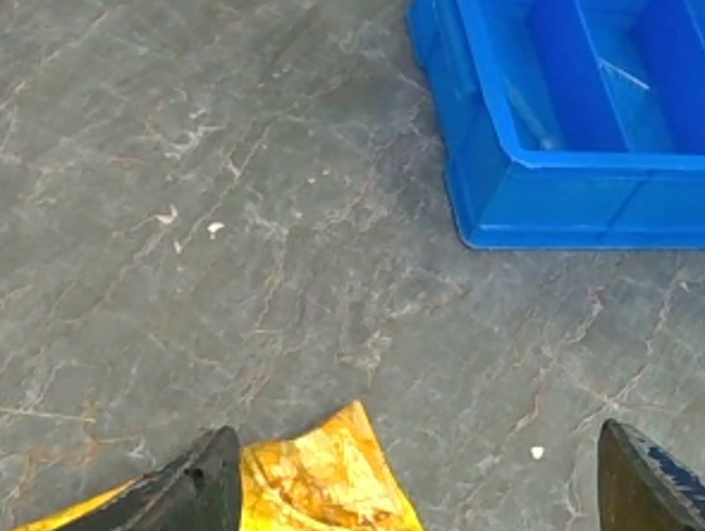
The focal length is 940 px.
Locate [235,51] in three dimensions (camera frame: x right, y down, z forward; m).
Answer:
(-0.068, -0.126, 0.571)

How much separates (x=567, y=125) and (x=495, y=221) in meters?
0.110

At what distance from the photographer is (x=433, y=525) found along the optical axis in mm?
436

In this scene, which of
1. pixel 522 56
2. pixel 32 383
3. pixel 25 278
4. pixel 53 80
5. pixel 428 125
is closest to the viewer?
pixel 32 383

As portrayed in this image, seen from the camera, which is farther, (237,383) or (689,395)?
(689,395)

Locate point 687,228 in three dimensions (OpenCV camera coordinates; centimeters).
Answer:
(20.0, -2.2, 54.6)

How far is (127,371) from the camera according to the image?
0.446m

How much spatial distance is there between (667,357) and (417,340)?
15.0 cm

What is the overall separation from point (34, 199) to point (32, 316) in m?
0.067

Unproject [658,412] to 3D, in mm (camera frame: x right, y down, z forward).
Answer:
(168, 81, 499)

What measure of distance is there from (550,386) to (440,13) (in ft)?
0.721

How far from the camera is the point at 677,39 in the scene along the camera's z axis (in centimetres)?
60.9

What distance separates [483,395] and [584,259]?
119 millimetres

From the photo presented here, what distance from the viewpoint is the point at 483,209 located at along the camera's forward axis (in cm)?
50.1

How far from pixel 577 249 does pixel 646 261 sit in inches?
1.81

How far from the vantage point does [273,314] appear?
0.480 metres

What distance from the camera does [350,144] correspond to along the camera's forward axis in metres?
0.553

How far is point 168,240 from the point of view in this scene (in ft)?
1.608

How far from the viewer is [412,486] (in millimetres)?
445

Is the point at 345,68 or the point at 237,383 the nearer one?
the point at 237,383

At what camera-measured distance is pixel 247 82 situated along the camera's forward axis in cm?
56.0

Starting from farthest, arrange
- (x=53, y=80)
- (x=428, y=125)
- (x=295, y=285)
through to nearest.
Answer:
(x=428, y=125), (x=53, y=80), (x=295, y=285)

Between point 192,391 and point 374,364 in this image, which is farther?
point 374,364
